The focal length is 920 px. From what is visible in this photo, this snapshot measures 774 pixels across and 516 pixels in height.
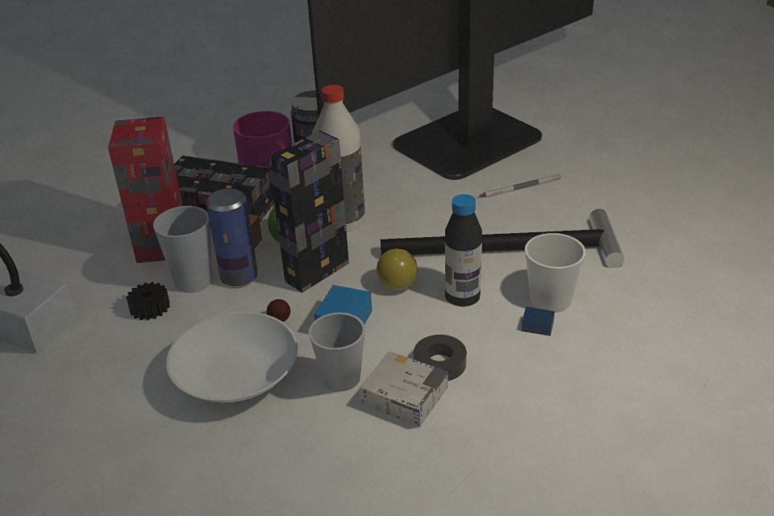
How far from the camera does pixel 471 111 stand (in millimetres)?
1507

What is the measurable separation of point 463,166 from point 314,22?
1.221ft

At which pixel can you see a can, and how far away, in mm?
(232,237), 1223 mm

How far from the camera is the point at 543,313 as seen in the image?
117.7 cm

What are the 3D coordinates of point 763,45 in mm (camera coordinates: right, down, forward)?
(761, -429, 1855)

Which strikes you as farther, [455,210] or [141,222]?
[141,222]

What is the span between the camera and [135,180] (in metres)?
1.253

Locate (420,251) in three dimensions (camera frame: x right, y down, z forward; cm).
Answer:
(4.8, -0.9, 130.9)

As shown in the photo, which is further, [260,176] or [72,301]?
[260,176]

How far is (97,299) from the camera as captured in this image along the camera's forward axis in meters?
1.268

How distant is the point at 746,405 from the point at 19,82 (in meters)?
1.494

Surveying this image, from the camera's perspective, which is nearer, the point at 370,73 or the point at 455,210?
the point at 455,210

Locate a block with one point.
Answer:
(538, 321)

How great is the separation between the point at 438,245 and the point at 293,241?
0.709ft

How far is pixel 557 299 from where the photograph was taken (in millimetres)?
1189

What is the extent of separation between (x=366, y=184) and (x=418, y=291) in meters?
0.293

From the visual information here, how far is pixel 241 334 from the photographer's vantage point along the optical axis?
1177mm

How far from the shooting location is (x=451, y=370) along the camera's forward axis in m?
1.104

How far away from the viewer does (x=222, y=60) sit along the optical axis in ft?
6.234
